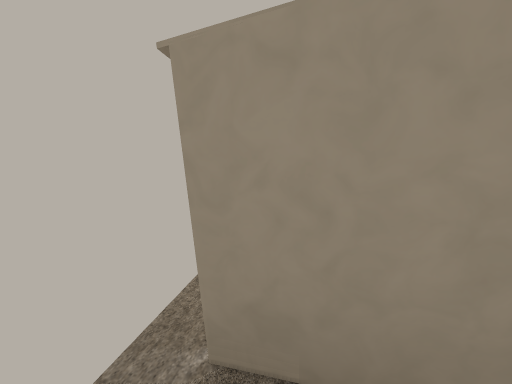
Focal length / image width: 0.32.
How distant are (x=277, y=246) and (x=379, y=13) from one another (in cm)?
145.6

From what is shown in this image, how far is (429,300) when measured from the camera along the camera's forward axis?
1.098 metres

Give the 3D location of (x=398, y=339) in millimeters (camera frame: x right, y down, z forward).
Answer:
(925, 958, 1178)

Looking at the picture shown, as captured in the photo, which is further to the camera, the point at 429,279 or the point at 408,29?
the point at 429,279

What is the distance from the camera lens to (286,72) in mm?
1107

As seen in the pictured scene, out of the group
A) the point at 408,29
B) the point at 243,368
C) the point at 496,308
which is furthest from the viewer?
the point at 243,368

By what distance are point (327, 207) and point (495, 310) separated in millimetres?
1066

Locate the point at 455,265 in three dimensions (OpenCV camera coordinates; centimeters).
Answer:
(114.2, 42.1, 103.8)

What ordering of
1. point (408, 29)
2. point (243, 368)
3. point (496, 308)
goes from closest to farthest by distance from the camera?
point (408, 29) < point (496, 308) < point (243, 368)

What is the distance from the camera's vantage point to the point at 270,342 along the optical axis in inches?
56.03

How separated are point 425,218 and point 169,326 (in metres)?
2.569

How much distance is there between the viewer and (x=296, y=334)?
1.356 meters

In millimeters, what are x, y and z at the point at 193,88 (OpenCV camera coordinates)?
(-438, -725, 1270)

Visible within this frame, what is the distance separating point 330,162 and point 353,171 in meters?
0.144

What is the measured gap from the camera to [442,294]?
1076mm

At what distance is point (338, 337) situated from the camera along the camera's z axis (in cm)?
127.8

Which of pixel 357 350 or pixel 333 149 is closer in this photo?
pixel 333 149

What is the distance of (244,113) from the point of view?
1.208m

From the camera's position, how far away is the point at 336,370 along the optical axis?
51.93 inches

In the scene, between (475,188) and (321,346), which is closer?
(475,188)

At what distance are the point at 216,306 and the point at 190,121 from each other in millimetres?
1478

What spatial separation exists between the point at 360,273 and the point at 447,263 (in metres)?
0.461

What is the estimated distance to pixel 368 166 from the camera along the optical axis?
1.073 metres
